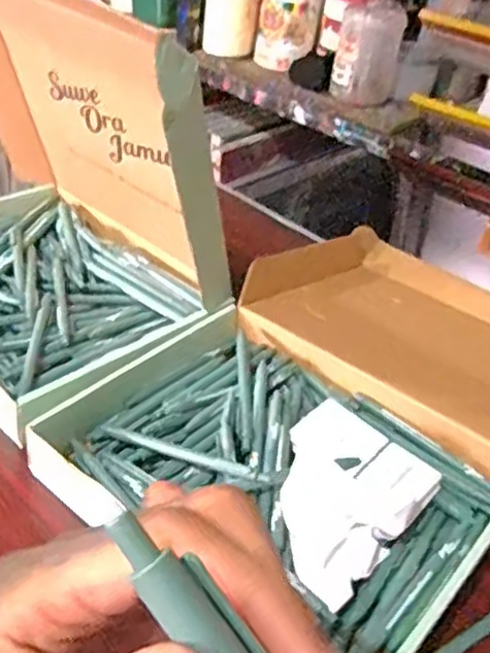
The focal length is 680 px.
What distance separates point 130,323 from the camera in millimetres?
654

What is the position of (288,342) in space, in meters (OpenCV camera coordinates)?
(0.041, 0.016, 0.655)

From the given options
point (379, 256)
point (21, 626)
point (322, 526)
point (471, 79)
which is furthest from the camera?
point (471, 79)

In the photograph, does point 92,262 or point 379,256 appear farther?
point 379,256

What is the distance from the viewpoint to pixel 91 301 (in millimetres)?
673

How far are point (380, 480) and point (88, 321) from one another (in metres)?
0.304

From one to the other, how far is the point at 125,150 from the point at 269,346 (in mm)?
227

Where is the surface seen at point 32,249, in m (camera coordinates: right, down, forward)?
(-0.225, -0.081, 0.714)

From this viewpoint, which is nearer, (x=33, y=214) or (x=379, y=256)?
(x=33, y=214)

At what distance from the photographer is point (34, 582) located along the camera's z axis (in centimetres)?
15.5

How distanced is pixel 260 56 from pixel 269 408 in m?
0.788

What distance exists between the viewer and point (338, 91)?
1059mm

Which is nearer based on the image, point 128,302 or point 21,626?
point 21,626

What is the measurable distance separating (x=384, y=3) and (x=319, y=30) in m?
0.132

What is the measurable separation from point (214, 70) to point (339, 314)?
0.647m

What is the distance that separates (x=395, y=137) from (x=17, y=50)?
55.4 cm

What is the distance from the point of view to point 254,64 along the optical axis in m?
1.177

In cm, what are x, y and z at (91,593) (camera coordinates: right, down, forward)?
(-3.5, 6.1, 15.3)

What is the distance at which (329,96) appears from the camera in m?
1.065

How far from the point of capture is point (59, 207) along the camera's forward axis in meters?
0.785

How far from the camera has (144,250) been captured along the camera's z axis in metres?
0.745

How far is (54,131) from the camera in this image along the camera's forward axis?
759 mm

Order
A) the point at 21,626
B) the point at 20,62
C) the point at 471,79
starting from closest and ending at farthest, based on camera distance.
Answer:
the point at 21,626, the point at 20,62, the point at 471,79
